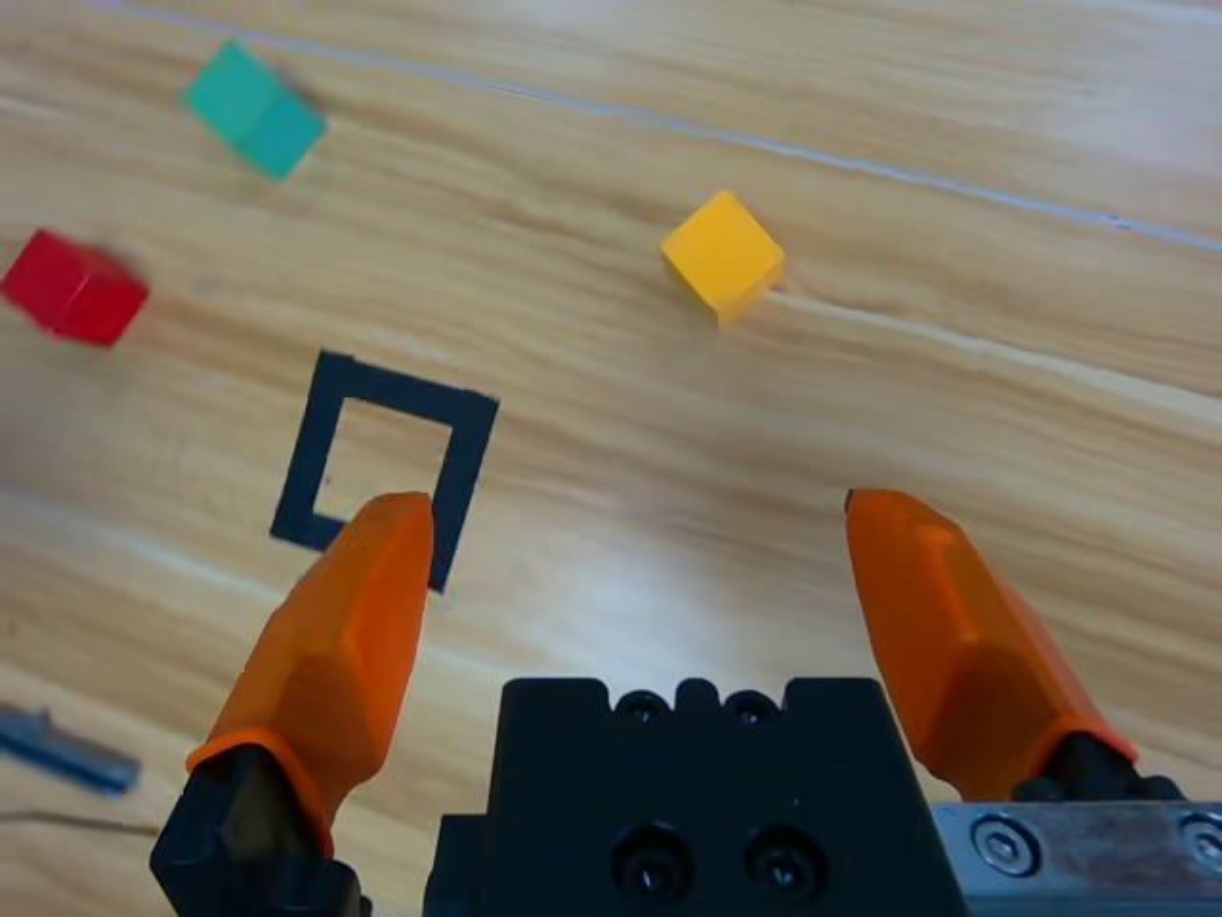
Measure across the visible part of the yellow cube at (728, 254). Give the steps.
Real size ≈ 4.0 cm
Edge pixels: (690, 288), (759, 227)
Size in the image = √((759 − 690)² + (288 − 227)²) = 92 px
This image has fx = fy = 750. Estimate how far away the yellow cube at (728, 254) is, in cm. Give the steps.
Depth = focal length × real size ÷ size in the image = 750 × 4.0 ÷ 92 = 32.6 cm
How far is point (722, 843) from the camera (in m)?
0.067
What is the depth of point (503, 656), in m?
0.377
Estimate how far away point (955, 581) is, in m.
0.110
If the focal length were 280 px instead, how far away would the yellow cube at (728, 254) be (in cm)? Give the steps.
Depth = focal length × real size ÷ size in the image = 280 × 4.0 ÷ 92 = 12.2 cm
